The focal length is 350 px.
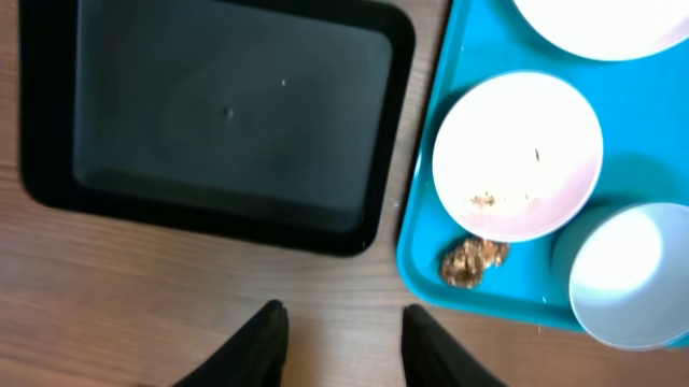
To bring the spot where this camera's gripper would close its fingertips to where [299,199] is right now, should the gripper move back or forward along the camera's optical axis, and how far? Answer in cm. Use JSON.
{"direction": "forward", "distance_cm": 20.5}

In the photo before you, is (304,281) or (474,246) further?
(304,281)

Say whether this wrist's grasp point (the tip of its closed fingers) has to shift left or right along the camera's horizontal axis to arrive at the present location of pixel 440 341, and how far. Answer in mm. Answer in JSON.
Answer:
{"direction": "right", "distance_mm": 20}

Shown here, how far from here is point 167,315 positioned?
0.326 meters

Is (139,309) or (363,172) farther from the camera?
(139,309)

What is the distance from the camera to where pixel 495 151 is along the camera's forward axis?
279 millimetres

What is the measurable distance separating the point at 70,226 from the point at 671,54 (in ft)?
1.719

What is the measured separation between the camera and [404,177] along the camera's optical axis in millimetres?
299

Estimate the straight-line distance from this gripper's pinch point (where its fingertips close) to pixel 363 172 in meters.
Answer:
0.208

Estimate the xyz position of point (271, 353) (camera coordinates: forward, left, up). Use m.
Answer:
(0.078, 0.016, -0.035)

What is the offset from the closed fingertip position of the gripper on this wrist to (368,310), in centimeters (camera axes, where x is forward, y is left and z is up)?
(23.0, -2.2, -7.4)

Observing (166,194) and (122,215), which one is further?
(166,194)

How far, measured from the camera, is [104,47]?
275 mm

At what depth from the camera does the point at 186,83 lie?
280 mm

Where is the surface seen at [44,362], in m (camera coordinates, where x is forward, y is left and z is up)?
(0.336, 0.292, -0.164)

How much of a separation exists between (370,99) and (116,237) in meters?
0.254

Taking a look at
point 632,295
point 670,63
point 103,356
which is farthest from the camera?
point 103,356

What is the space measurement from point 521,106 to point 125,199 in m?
0.336

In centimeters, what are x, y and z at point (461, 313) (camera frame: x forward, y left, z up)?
(32.6, -10.8, -11.1)

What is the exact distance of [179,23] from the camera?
0.271 m

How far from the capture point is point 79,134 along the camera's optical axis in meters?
0.289

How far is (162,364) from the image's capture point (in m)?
0.336

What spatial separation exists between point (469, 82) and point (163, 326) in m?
0.350

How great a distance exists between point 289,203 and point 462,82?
174 mm

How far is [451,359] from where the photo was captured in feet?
0.206

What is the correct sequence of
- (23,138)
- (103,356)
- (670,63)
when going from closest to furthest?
1. (23,138)
2. (670,63)
3. (103,356)

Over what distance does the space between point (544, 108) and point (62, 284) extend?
44.1 cm
